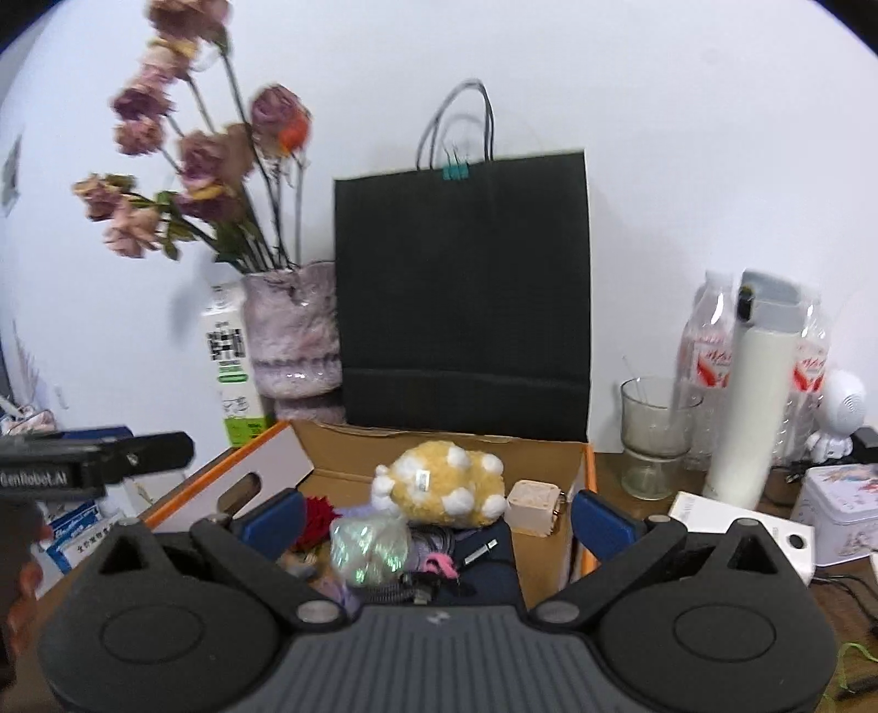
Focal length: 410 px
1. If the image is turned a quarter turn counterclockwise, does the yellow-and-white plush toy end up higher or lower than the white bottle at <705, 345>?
lower
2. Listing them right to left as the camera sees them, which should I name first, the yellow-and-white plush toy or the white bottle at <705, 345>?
the white bottle
